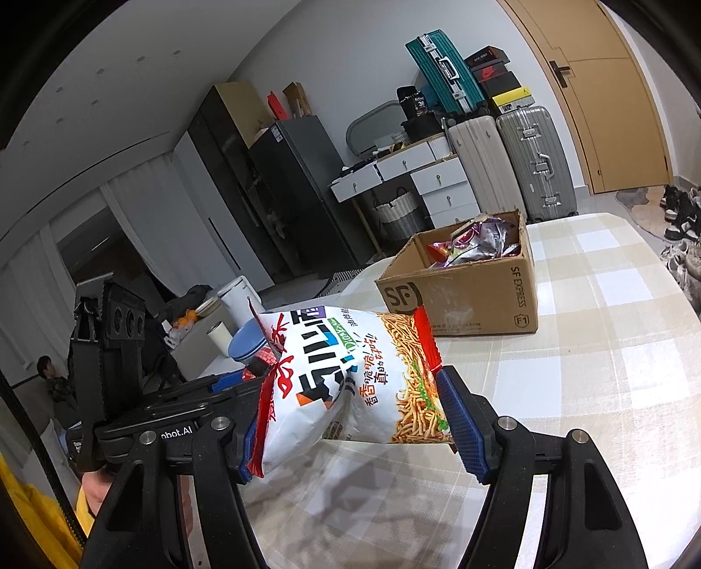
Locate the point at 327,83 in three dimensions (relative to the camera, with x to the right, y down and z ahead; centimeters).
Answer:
(-29.1, -178.6, 162.1)

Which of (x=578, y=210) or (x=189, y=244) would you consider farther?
(x=189, y=244)

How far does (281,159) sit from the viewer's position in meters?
1.77

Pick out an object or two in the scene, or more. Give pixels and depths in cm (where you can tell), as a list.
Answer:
- table (592, 372)
- puffy noodle bag (351, 377): 9.8 cm
- box (465, 289): 26.3 cm

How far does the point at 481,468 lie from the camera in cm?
6.1

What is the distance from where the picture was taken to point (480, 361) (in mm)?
261

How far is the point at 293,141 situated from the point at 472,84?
1.28m

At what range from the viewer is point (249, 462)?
0.06 meters

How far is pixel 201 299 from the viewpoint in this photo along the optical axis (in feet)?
5.53

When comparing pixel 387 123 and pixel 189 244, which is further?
pixel 189 244

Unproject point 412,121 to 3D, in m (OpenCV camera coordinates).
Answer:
(0.289, -1.076, 1.299)

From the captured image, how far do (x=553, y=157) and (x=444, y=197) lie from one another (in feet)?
2.38

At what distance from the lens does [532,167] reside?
43.06 inches

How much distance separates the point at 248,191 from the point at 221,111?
87.5 centimetres

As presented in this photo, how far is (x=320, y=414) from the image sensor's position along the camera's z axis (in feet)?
0.28

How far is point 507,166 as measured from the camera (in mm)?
1175

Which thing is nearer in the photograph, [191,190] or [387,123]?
[387,123]

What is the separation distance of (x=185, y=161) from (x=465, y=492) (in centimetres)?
350.5
